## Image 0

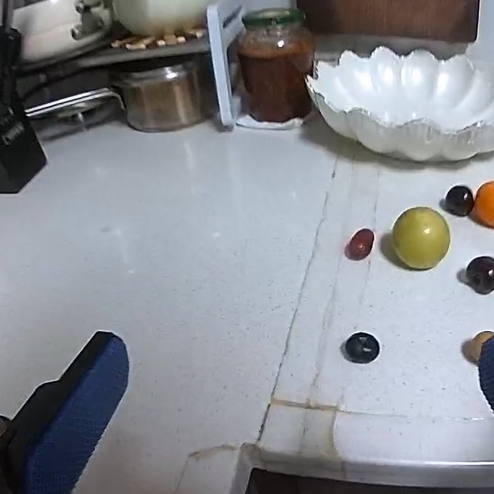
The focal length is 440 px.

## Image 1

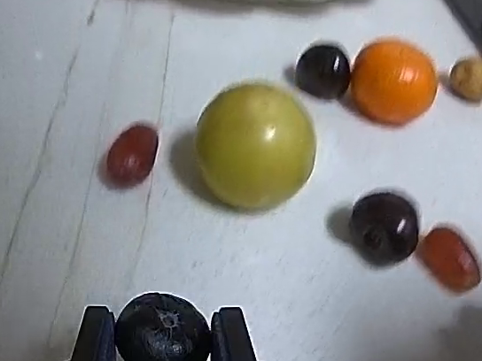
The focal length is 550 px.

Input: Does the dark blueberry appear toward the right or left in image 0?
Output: right
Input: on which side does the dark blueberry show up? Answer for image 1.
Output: left
